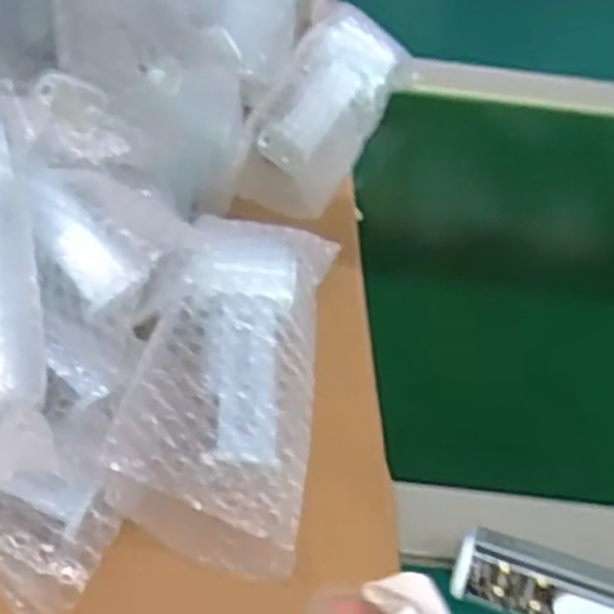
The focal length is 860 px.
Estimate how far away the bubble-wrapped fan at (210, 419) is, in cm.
44.5
